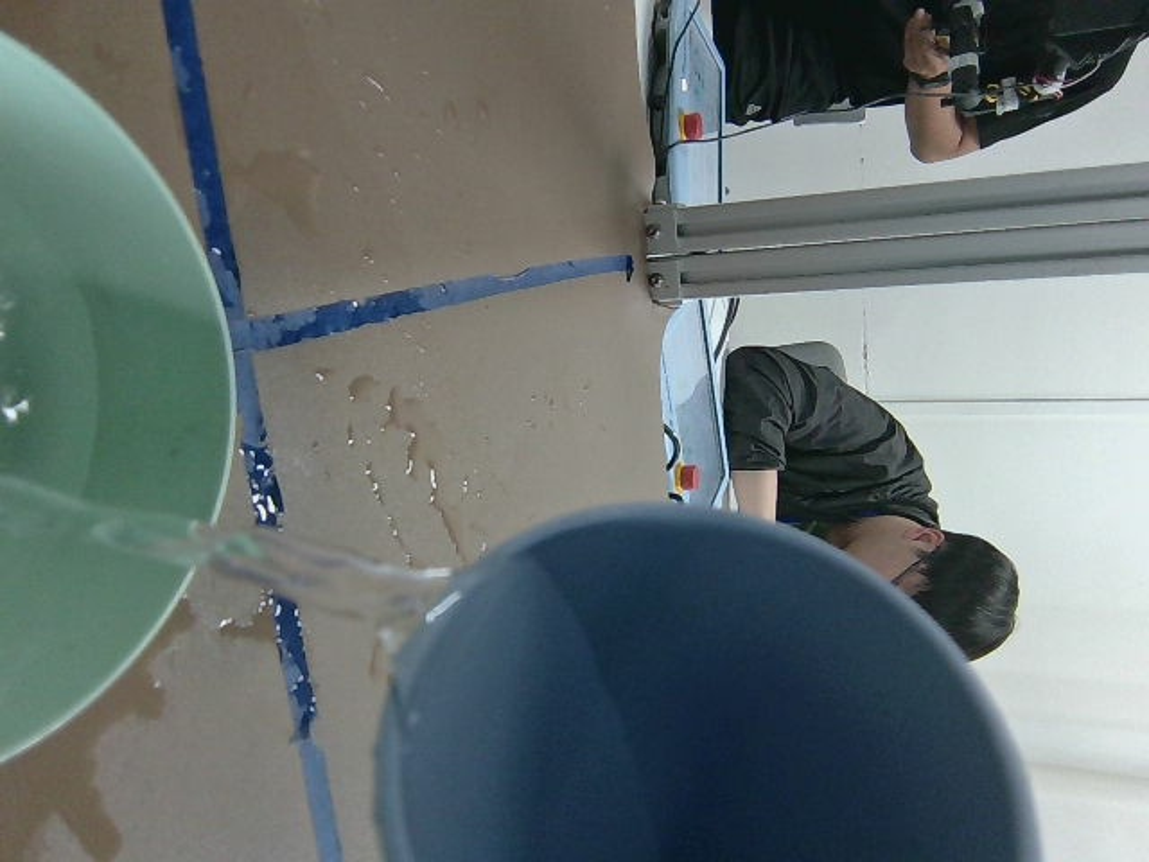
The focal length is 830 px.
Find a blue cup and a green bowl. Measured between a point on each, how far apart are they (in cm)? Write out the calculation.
Blue cup: at (719, 721), depth ≈ 17.8 cm
Green bowl: at (108, 360), depth ≈ 17.8 cm
Difference across the image ≈ 15.2 cm
Depth difference = 17.8 - 17.8 = 0.0 cm
Total distance = √(difference across the image² + depth difference²) = √(15.2² + 0.0²) = 15.2 cm
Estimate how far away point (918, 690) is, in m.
0.16
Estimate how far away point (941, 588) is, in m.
1.21
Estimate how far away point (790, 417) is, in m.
1.26
